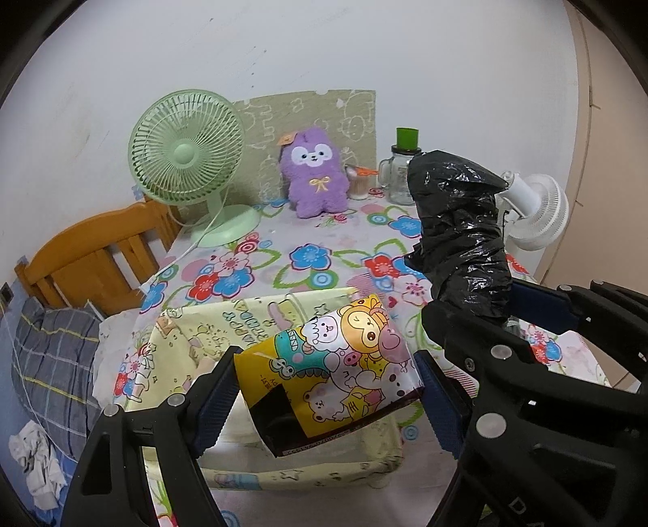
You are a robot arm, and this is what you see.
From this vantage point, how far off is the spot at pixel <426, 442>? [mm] 190
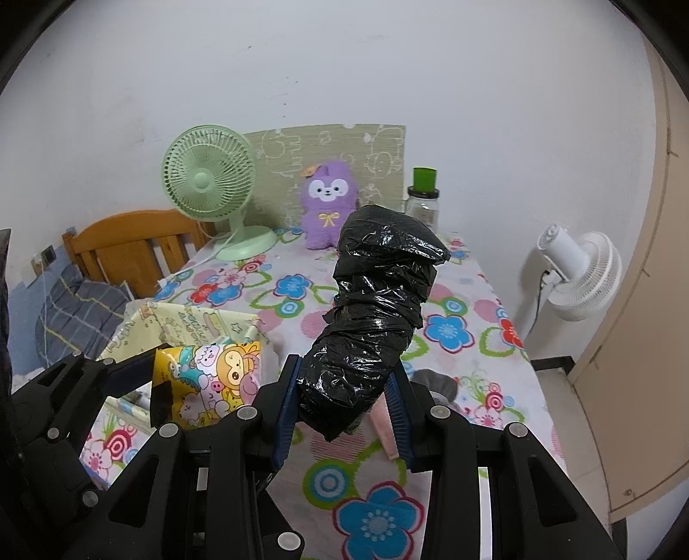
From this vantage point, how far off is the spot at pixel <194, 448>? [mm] 62
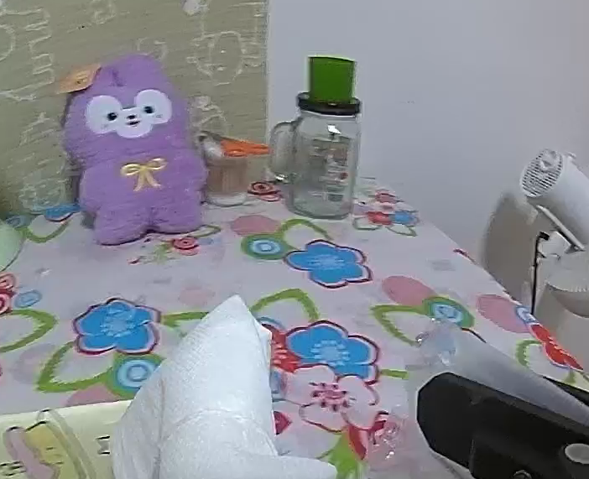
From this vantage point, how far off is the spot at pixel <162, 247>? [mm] 523
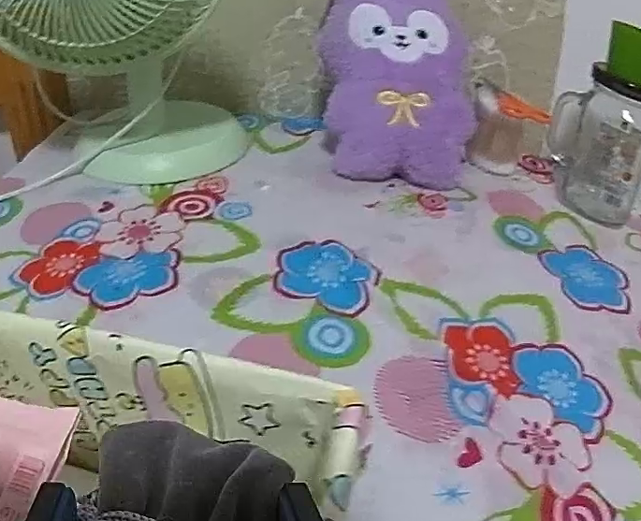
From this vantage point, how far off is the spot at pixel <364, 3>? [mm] 506
